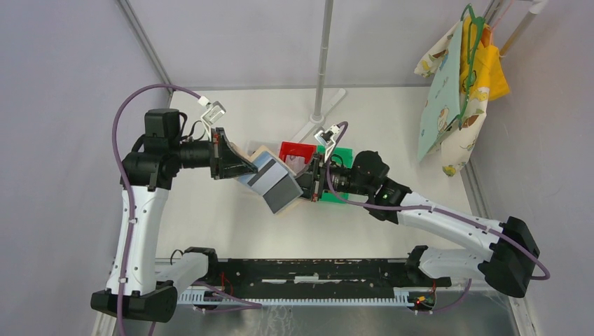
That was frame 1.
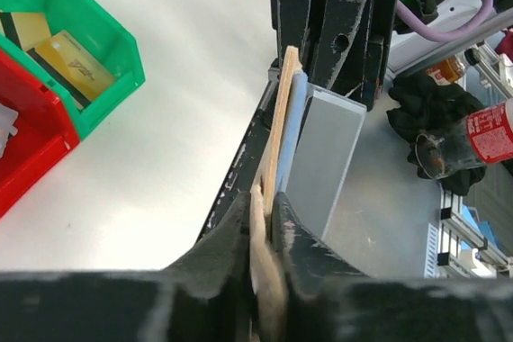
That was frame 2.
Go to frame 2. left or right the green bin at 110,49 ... Left
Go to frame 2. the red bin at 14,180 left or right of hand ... Left
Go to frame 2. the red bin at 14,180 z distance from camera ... 0.37 m
